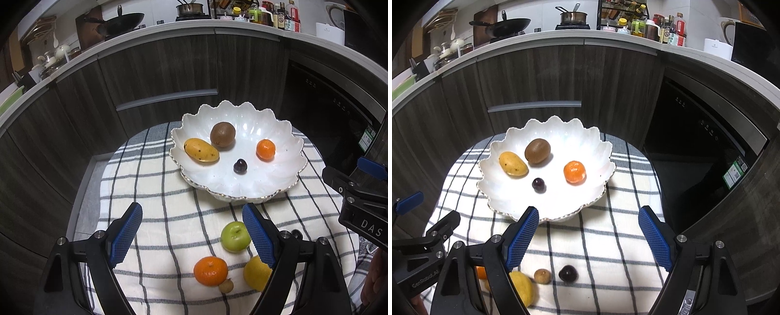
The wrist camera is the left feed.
Tell which is farther away: the tangerine at x=266, y=149 or the lemon at x=255, y=273.
The tangerine

Tell which is farther away: the dark cherry at x=239, y=166 or the small brown longan at x=226, y=285.
The dark cherry

Tell which is farther away: the green apple at x=233, y=236 or the kiwi at x=222, y=135.
The kiwi

Tell which is farther away: the checked cloth at x=155, y=184 or the white scalloped bowl at x=273, y=184.
The checked cloth

The mango at x=201, y=149 — depth?
295 millimetres

